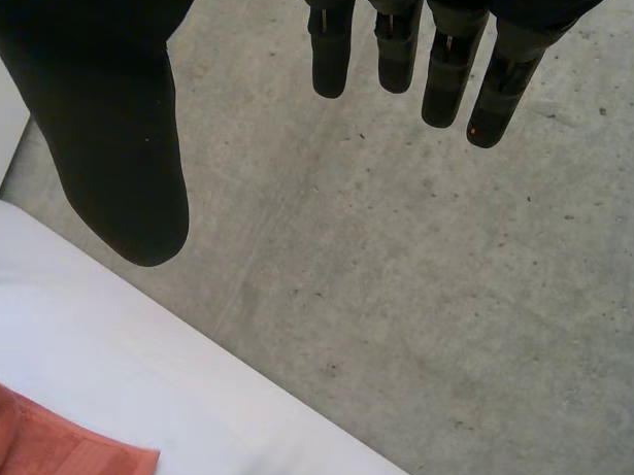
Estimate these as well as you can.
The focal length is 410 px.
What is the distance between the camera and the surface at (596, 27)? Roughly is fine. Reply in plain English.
Somewhere near 56 cm.
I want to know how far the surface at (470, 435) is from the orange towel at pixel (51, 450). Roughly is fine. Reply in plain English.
About 53 cm apart.
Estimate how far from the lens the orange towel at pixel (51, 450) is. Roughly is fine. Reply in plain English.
Roughly 35 cm from the viewpoint.
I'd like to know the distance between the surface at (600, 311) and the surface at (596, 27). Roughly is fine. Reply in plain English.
The distance is about 40 cm.
